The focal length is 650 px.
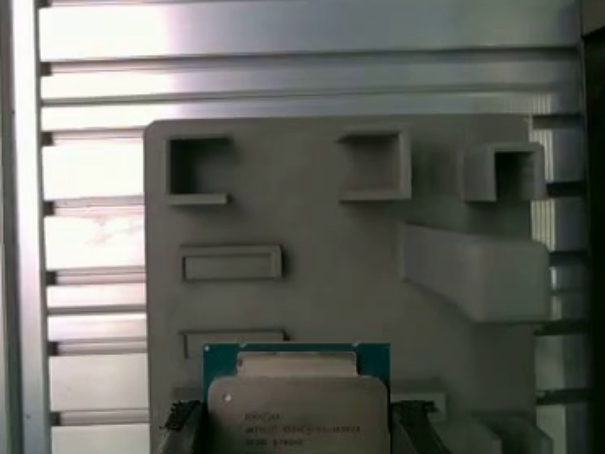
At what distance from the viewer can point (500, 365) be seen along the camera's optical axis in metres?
0.379

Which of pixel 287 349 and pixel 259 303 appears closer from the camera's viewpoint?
pixel 287 349

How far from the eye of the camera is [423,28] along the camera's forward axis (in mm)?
369

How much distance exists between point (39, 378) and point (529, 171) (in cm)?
29.0

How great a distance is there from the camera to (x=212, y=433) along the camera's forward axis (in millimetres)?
155

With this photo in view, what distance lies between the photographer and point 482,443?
35.3 cm

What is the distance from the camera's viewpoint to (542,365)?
1.270ft

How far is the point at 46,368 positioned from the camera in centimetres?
36.5

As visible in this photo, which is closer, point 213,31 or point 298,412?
point 298,412

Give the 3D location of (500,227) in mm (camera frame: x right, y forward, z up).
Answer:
(111, 374, 1)

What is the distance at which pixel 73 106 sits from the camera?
357 mm

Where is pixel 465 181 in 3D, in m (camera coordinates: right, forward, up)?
(0.090, 0.362, 0.026)

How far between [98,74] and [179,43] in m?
0.050

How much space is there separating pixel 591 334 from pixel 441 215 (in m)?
0.107

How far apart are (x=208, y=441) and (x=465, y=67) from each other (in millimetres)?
286

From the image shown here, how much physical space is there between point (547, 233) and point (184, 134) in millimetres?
215

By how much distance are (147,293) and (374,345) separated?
21.1cm

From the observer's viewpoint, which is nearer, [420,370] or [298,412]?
[298,412]

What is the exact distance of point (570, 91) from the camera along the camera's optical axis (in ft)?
1.245

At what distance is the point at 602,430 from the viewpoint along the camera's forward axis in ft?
1.253

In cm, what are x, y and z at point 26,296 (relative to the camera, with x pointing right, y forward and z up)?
(-15.7, 36.0, -4.0)
